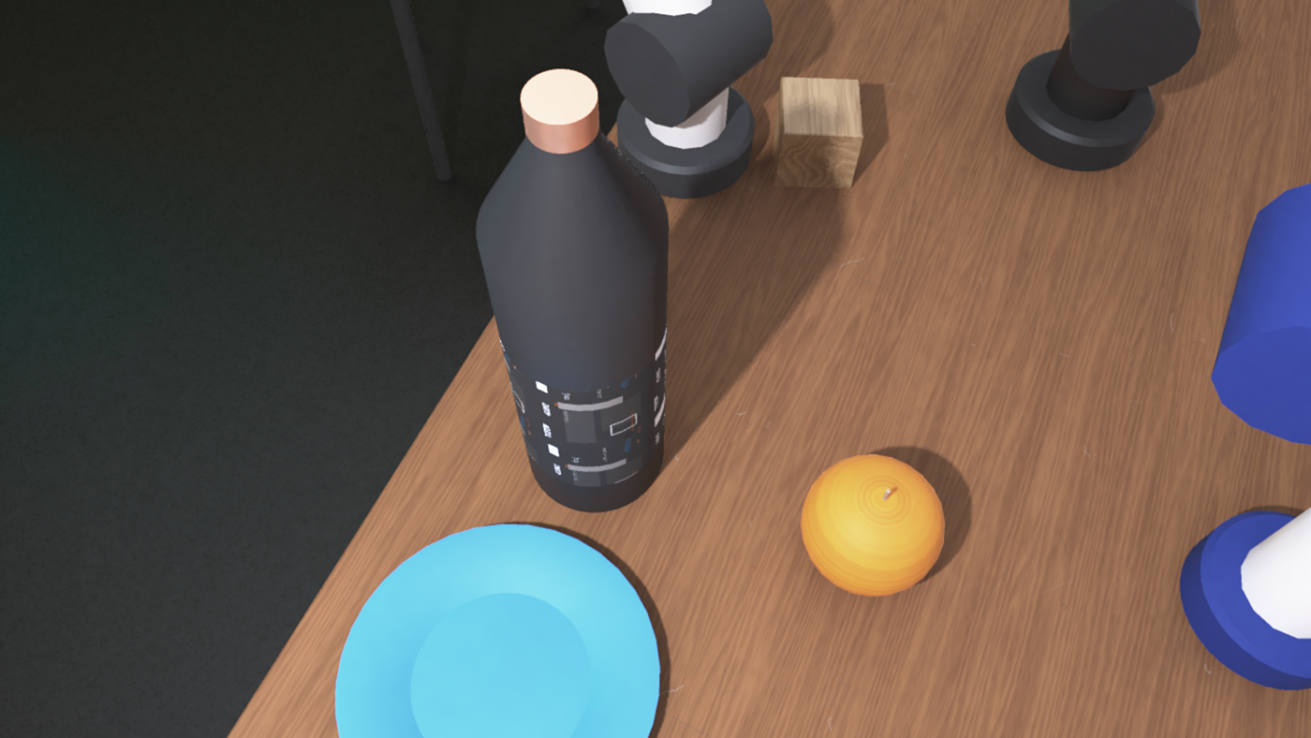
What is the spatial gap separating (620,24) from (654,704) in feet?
1.407

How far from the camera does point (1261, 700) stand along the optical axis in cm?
58.4

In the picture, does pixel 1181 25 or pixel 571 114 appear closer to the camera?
pixel 571 114

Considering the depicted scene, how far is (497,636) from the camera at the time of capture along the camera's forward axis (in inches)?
23.52

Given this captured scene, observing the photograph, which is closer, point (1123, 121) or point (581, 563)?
point (581, 563)

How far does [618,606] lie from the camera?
0.598 metres

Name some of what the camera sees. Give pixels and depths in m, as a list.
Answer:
- cube [817, 132]: 0.731 m

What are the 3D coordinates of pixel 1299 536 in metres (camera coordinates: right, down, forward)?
(0.338, 0.088, 0.534)

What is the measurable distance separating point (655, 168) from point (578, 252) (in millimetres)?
334

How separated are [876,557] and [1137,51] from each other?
40.4 cm

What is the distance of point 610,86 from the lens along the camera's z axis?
6.585ft

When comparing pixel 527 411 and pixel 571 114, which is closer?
pixel 571 114

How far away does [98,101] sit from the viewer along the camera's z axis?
1.982m

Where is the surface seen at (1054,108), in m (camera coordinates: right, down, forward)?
(0.304, -0.199, 0.775)

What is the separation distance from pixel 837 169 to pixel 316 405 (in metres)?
1.131

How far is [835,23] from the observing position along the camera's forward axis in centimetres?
87.3

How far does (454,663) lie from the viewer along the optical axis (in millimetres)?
589

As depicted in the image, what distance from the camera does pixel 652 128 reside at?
2.472ft
